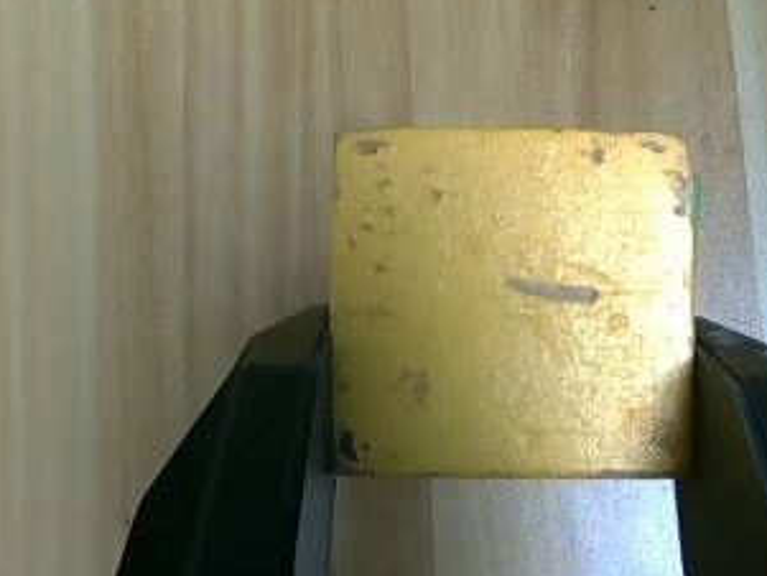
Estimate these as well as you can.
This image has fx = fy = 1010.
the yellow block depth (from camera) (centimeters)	11.1
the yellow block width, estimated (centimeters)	3.9
